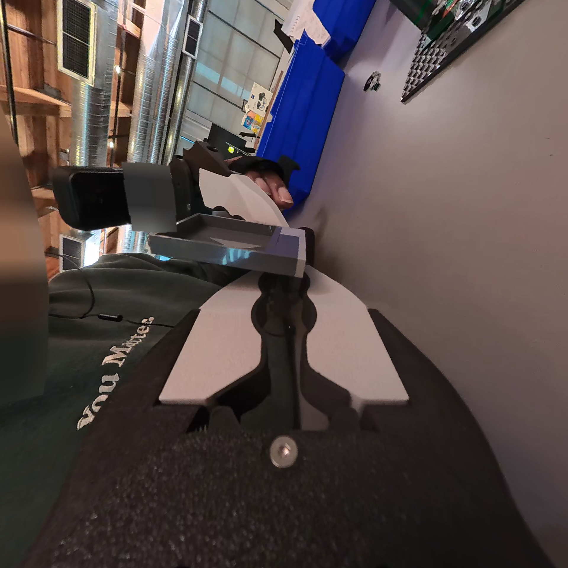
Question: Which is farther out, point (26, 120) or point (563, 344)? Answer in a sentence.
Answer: Of point (26, 120) and point (563, 344), the one with the larger depth is point (26, 120).

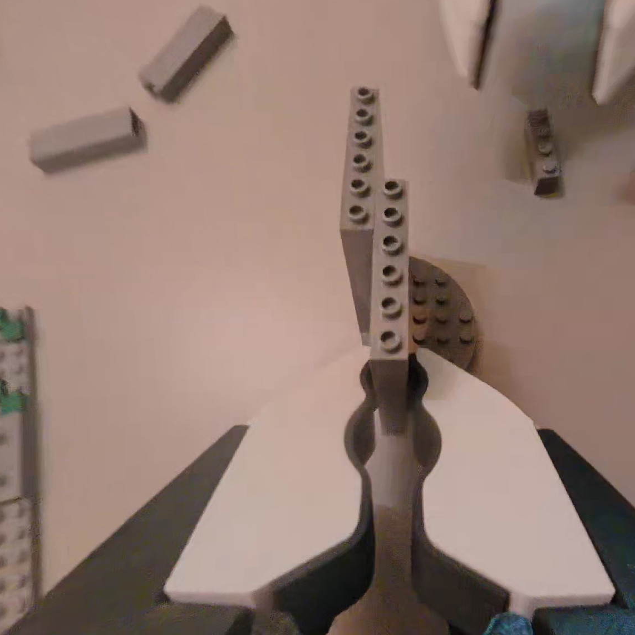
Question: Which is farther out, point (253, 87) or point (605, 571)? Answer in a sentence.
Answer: Of point (253, 87) and point (605, 571), the one with the larger depth is point (253, 87).

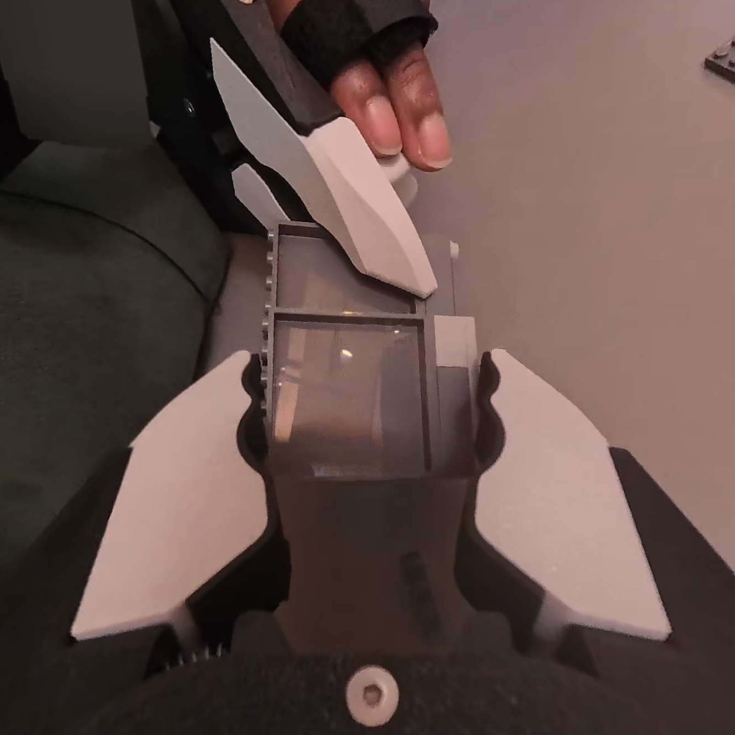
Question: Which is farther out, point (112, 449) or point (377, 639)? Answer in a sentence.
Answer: Of point (112, 449) and point (377, 639), the one with the larger depth is point (112, 449).

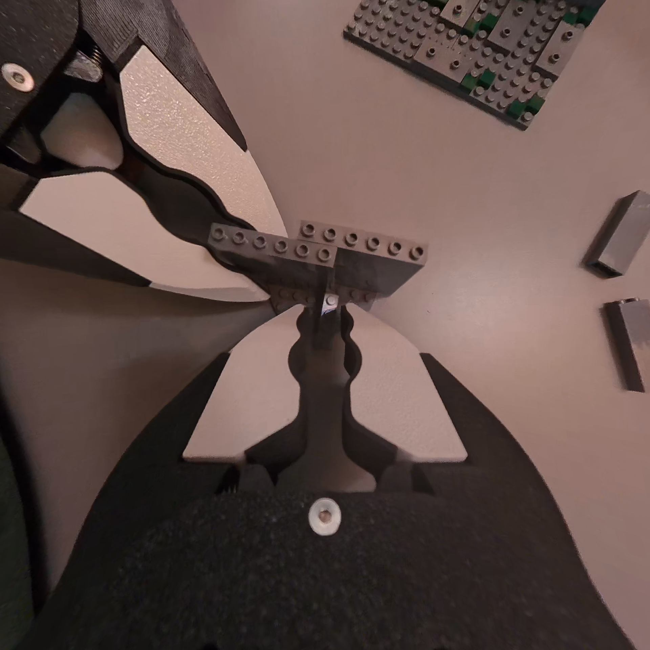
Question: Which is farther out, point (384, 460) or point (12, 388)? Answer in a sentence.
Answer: Of point (384, 460) and point (12, 388), the one with the larger depth is point (12, 388).

